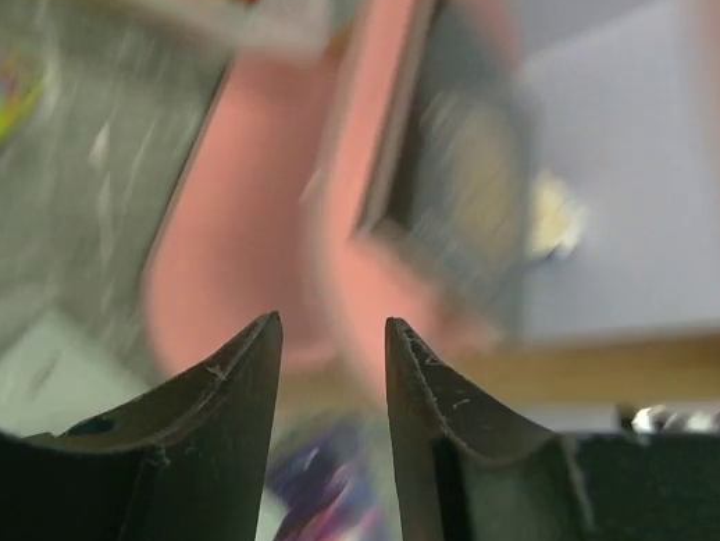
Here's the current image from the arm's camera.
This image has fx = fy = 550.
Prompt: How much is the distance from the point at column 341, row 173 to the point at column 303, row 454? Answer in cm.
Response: 26.6 centimetres.

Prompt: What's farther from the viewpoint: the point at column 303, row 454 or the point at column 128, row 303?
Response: The point at column 303, row 454.

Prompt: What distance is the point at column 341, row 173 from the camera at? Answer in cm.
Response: 26.4 centimetres.

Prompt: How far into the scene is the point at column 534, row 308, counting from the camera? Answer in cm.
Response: 83.5 centimetres.

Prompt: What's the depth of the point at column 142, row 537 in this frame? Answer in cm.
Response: 5.9 centimetres.

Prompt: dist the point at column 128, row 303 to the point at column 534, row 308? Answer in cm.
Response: 63.1 centimetres.

